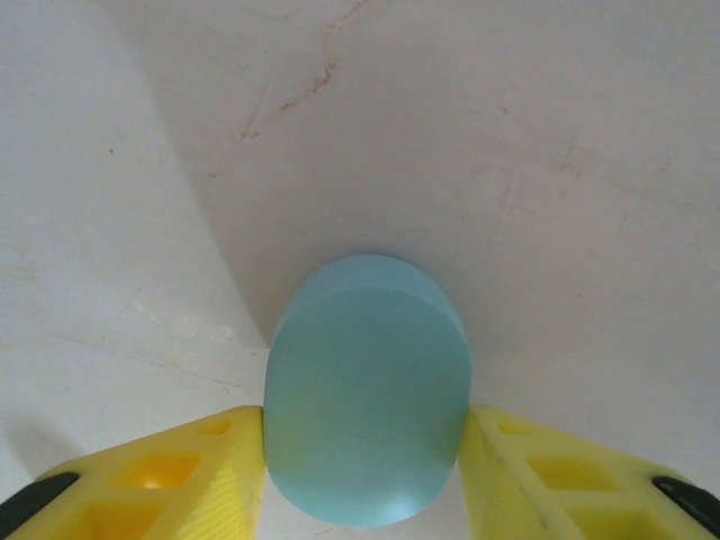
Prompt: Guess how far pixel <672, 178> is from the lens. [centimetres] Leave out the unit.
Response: 9.3

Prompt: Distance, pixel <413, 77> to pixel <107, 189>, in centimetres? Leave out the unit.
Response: 7.0

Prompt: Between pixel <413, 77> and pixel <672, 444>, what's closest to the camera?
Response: pixel <413, 77>

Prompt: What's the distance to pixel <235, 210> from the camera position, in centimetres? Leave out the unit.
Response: 9.7

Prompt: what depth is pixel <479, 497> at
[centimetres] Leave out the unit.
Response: 7.8

